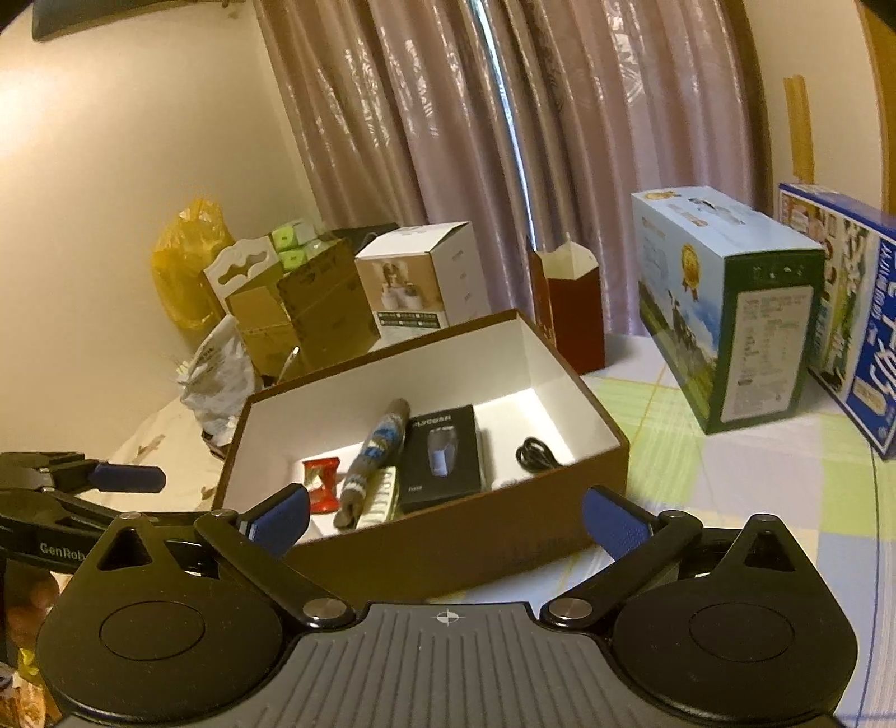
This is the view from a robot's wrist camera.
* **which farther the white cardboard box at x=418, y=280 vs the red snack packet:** The white cardboard box.
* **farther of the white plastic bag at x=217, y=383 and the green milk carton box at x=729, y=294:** The white plastic bag.
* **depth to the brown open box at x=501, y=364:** 50.8 cm.
